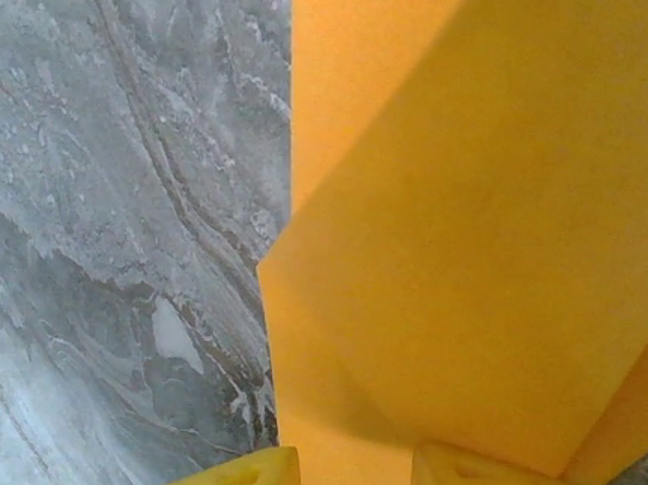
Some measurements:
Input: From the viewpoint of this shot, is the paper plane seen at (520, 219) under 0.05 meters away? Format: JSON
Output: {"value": false}
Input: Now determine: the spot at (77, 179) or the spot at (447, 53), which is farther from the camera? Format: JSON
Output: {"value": "spot at (77, 179)"}
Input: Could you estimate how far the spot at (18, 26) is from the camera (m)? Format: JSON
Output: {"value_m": 0.160}
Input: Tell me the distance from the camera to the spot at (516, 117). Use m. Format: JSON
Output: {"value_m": 0.065}
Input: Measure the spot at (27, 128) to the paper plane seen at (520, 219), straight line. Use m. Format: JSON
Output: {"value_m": 0.157}
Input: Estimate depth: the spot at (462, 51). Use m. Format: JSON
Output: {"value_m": 0.067}
